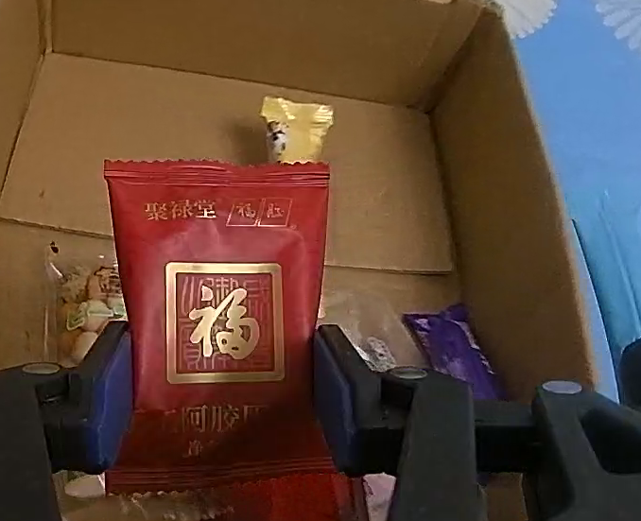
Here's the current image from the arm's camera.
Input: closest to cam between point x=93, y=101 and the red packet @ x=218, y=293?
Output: The red packet @ x=218, y=293
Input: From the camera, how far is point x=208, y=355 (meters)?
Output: About 0.147 m
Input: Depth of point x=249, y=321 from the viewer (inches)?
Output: About 5.9 in
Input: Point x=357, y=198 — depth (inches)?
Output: About 16.5 in
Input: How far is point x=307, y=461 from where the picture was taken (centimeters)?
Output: About 15.3 cm
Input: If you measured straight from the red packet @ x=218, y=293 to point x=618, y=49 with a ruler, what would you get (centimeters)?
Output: About 58.8 cm
